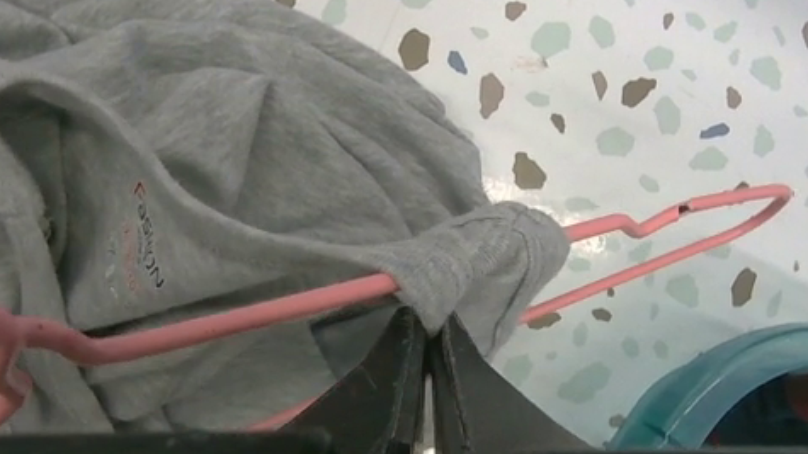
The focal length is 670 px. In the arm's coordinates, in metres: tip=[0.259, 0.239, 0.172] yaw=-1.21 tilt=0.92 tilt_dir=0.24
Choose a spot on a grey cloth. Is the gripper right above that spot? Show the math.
Grey cloth: pixel (111, 157)
Going straight down, the gripper lands at: (427, 323)
Offset right in the picture ≈ -0.087 m
Offset up in the picture ≈ 0.045 m
Picture right, in the arm's axes = (cos(yaw), sin(yaw)) = (cos(-1.21), sin(-1.21)) = (0.353, -0.936)
Picture up, in the arm's axes = (-sin(yaw), cos(yaw)) = (0.936, 0.353)
Move = offset right × picture right + offset up × picture up = -0.087 × (0.353, -0.936) + 0.045 × (0.936, 0.353) = (0.011, 0.097) m
New position = tip + move = (0.259, 0.239) + (0.011, 0.097) = (0.270, 0.336) m
Distance to move = √(0.011² + 0.097²) = 0.098 m
Lined up (within 0.02 m)? 0.098 ≥ 0.02, so no
